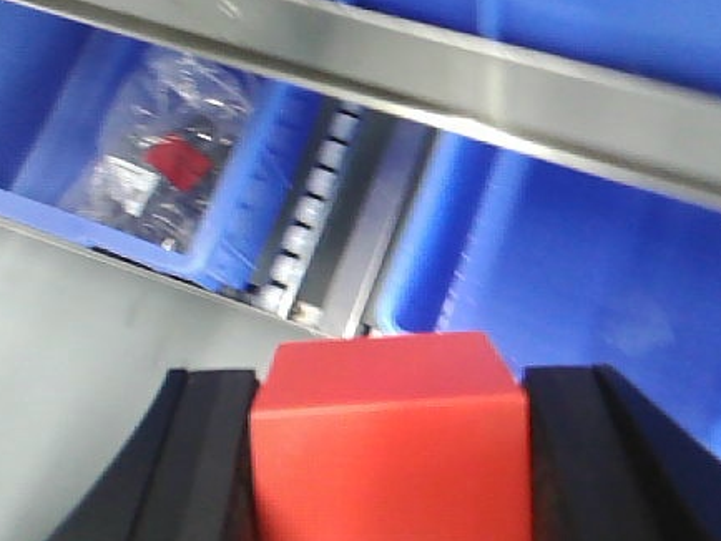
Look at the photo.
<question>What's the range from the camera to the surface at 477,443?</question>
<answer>About 4.1 inches</answer>
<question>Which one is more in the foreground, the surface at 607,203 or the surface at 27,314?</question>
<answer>The surface at 607,203</answer>
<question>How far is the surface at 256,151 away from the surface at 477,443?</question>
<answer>About 27.5 inches</answer>
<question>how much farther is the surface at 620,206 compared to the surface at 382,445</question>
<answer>About 27.5 inches</answer>
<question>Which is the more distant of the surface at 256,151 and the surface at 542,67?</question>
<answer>The surface at 256,151</answer>
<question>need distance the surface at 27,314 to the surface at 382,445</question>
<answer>About 49.4 inches</answer>
